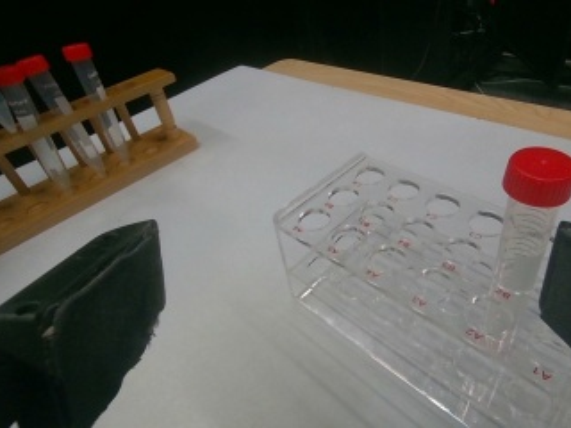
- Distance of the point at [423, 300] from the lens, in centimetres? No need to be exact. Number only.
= 16
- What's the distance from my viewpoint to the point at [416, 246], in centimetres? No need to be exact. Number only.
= 18
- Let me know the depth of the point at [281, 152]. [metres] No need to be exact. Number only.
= 0.40
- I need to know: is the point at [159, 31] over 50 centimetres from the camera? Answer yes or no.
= yes
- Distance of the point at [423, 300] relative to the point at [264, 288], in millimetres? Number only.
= 134
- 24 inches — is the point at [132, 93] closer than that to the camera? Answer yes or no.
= yes
